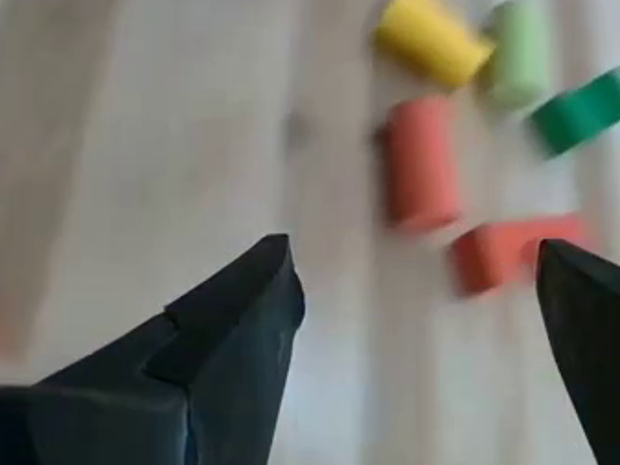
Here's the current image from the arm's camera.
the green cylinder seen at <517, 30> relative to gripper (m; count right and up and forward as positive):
[+0.077, +0.004, +0.260]
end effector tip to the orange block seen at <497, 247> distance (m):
0.181
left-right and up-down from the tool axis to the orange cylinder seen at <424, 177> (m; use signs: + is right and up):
[+0.016, -0.053]
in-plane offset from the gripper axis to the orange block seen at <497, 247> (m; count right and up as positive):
[+0.050, -0.081]
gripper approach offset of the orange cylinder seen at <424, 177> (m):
0.173
